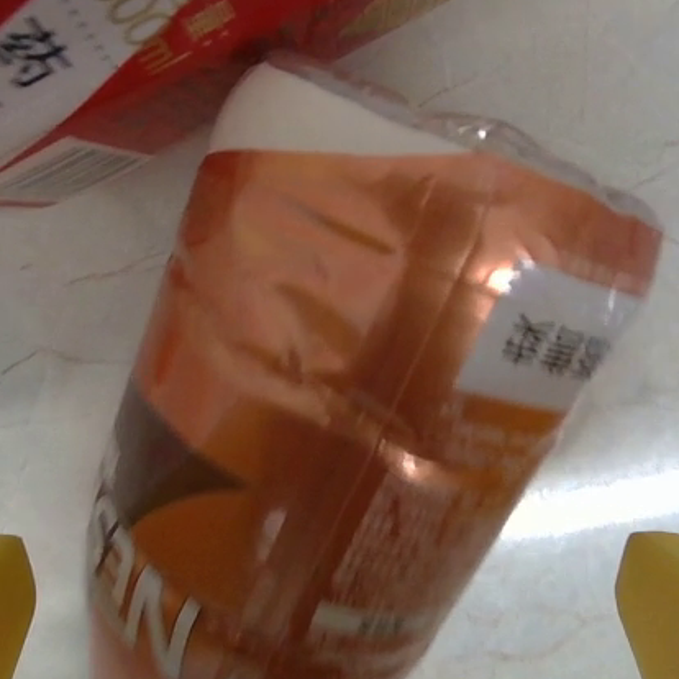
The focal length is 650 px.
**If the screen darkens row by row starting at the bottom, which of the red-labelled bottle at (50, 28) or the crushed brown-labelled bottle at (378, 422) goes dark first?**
The crushed brown-labelled bottle

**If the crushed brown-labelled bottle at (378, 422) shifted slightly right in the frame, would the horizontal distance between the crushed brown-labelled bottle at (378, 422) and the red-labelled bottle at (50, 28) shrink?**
No

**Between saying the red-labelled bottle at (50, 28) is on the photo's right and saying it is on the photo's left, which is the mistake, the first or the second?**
The first

